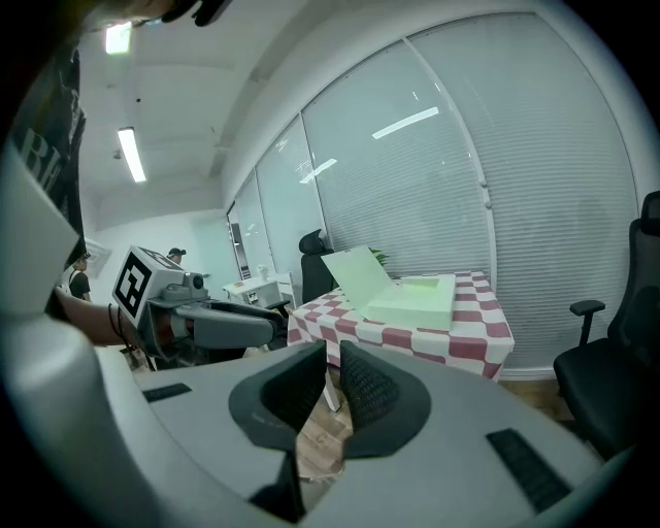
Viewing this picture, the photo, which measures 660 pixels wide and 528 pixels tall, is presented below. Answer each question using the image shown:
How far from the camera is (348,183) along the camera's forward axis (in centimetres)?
107.0

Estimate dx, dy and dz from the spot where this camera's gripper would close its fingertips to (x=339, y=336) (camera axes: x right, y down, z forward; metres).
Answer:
(0.037, 0.208, 0.428)

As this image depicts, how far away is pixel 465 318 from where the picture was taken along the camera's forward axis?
349 mm

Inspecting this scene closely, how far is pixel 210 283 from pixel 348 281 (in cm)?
380.1

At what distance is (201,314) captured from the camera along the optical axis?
0.377ft

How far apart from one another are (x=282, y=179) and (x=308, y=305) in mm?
1452

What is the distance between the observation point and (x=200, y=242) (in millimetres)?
2963

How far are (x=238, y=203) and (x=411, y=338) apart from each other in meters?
3.23

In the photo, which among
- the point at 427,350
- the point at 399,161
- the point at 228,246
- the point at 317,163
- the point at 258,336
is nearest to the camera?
the point at 258,336

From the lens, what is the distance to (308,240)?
1282 millimetres

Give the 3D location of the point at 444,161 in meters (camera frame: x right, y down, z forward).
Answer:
(0.617, -0.563, 0.644)

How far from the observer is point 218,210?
3.21 m

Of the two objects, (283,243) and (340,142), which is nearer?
(340,142)

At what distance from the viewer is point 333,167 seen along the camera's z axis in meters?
1.11

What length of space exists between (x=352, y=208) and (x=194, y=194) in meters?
4.03

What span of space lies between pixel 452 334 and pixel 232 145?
12.889ft

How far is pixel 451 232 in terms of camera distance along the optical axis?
28.58 inches

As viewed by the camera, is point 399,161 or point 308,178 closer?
point 399,161

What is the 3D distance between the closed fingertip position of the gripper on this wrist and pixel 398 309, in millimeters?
378

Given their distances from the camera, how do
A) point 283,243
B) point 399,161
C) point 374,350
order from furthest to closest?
1. point 283,243
2. point 399,161
3. point 374,350

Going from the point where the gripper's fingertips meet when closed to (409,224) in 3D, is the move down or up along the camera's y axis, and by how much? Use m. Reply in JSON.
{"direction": "up", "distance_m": 0.298}

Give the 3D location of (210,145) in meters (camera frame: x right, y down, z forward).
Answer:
(-2.340, -2.310, 2.127)

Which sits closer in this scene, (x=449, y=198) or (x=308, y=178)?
(x=449, y=198)

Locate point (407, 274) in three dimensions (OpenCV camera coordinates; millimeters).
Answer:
(493, 65, 945)

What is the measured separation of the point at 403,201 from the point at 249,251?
2578 millimetres

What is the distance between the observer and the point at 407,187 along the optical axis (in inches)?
32.28

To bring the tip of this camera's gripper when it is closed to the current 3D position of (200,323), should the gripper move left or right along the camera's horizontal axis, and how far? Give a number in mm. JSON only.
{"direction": "left", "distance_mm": 109}
